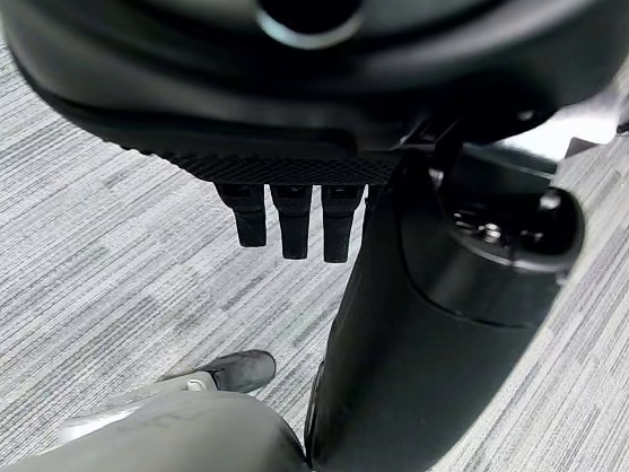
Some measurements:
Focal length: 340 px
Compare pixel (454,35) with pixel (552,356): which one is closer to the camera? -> Pixel (454,35) sits closer.
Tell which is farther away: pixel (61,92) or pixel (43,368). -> Pixel (43,368) is further away.
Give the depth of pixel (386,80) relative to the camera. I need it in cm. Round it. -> Roughly 5 centimeters.
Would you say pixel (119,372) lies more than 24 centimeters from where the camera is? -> Yep.
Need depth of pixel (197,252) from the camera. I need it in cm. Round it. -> It's roughly 59 centimeters from the lens.
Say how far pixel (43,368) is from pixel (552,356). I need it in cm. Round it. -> Roughly 95 centimeters.
